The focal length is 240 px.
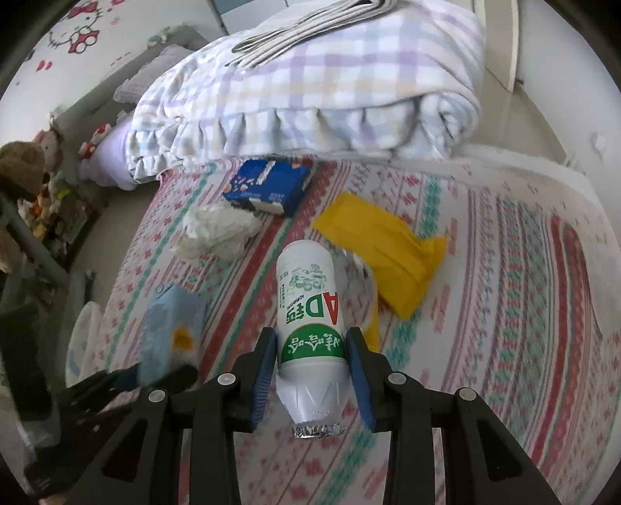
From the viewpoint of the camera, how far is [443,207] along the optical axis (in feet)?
0.668

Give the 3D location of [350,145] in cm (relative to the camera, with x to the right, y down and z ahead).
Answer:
(3.9, -13.3, 22.1)

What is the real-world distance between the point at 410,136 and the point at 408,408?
0.785 ft

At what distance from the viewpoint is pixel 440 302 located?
16.8cm

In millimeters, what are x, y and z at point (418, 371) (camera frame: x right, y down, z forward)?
(77, 71, 151)

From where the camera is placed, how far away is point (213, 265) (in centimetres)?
23.9

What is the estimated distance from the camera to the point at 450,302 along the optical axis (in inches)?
6.53

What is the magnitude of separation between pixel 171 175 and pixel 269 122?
25.8 cm

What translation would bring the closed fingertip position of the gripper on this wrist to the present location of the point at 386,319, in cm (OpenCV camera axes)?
(5.5, -0.1, 4.6)

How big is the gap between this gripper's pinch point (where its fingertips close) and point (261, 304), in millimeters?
90

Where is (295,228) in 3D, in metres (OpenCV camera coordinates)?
(-0.016, -0.044, 0.234)

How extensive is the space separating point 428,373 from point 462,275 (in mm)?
85

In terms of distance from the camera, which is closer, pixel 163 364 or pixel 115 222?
pixel 163 364

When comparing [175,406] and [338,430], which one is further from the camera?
[338,430]

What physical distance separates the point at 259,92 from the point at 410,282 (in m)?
0.246

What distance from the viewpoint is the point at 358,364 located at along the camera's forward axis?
8.9 centimetres

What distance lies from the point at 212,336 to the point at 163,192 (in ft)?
0.971

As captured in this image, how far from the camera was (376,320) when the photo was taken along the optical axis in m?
0.167

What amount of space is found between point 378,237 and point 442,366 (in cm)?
11.2

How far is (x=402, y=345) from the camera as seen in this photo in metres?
0.163

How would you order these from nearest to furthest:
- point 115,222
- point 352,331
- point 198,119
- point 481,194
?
point 352,331
point 481,194
point 198,119
point 115,222

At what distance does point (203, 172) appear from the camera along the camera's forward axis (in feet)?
1.068

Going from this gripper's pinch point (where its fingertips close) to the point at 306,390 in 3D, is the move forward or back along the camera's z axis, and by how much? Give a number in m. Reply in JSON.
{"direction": "back", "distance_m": 0.035}

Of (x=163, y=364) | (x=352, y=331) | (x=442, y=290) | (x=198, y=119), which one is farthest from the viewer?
(x=198, y=119)

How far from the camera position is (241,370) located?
8.3 centimetres

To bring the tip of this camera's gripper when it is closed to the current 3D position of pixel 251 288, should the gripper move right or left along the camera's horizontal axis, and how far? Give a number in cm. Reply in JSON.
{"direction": "left", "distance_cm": 5.7}

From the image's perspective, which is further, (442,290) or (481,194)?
(481,194)
